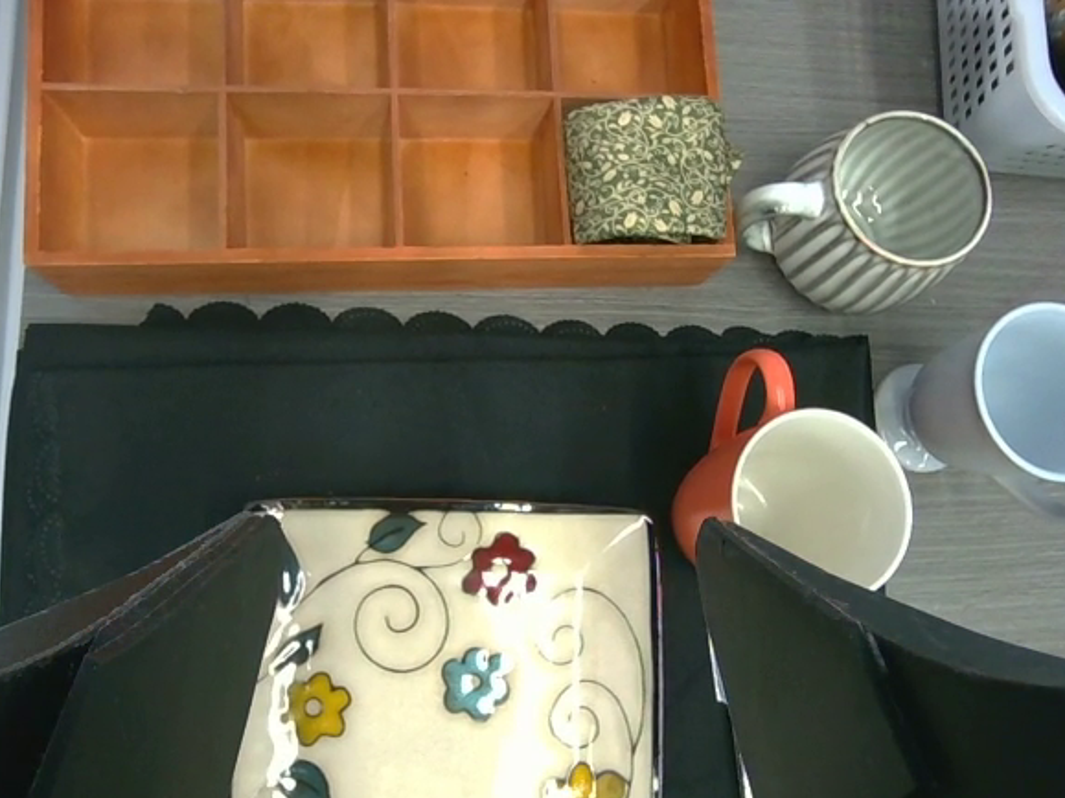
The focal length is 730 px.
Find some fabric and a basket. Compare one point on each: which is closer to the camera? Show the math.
Fabric: at (652, 160), depth ~ 34.4 cm
Basket: at (1007, 102), depth ~ 38.2 cm
Comparison: 34.4 < 38.2
Answer: fabric
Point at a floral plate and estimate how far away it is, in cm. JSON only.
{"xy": [451, 727], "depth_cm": 35.7}
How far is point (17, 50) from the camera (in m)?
0.39
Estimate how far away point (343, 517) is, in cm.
35.7
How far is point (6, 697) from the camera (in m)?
0.07
